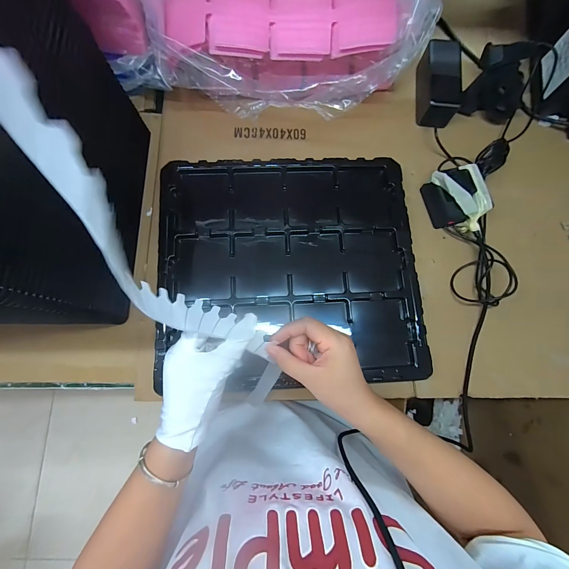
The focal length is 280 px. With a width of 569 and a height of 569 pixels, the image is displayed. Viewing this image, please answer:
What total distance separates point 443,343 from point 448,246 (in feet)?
0.502

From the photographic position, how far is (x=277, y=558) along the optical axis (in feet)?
0.711

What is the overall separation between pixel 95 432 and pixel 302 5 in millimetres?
1399

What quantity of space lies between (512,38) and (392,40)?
0.319 meters

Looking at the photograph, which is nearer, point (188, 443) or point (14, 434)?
point (188, 443)

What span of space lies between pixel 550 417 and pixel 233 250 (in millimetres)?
867

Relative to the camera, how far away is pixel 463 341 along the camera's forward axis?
0.418 meters

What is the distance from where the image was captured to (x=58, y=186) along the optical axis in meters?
0.085

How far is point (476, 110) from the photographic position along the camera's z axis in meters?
0.485

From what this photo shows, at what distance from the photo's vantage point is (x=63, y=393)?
1.078 metres

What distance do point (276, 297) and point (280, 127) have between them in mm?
296

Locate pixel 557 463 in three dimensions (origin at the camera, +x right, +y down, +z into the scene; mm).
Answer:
(650, 426, 675)

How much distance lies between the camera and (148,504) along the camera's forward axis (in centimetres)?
30.7

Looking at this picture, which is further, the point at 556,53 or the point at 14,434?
the point at 14,434

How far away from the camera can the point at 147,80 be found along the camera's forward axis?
1.485ft

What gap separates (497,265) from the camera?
1.332 feet

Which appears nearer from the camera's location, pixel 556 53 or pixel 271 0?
pixel 271 0

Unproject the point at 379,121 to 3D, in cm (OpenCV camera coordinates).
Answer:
(16.4, -28.1, 49.0)

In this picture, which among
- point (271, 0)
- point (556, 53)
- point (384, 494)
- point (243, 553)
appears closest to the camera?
point (243, 553)

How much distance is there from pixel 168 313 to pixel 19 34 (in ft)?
0.962

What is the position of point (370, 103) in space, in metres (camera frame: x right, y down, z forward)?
(0.148, -0.313, 0.491)

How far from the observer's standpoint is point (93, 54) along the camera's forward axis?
0.335 metres

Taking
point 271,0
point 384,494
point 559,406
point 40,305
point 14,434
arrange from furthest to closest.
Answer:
point 14,434
point 559,406
point 271,0
point 384,494
point 40,305
